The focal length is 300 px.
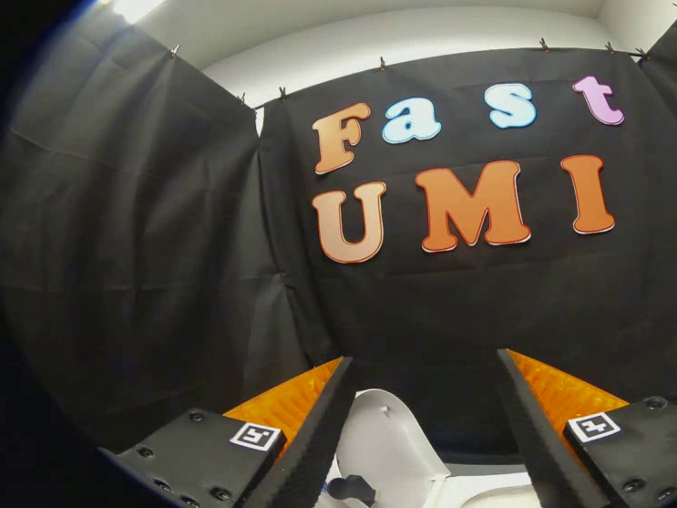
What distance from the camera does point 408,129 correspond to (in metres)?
1.08

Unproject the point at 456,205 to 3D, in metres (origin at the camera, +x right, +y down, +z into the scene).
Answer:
(0.410, -0.196, 0.974)

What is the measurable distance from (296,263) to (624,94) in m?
1.72

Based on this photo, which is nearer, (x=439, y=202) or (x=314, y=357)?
(x=439, y=202)

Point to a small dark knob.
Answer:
[353,489]

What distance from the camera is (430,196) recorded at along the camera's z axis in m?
1.02

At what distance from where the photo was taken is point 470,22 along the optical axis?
1103 mm

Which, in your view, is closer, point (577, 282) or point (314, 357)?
point (577, 282)

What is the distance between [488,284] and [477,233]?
20.9 cm

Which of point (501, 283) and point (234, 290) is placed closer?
point (501, 283)

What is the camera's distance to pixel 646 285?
633 millimetres

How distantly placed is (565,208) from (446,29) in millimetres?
1379

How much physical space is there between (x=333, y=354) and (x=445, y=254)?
666 mm

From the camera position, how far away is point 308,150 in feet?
4.24

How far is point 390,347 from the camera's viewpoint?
3.544 ft

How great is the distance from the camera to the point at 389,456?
0.53 m

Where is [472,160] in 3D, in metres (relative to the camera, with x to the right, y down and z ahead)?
(0.474, -0.398, 0.959)

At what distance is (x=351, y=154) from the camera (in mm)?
1188

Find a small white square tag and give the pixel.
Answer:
[256, 436]
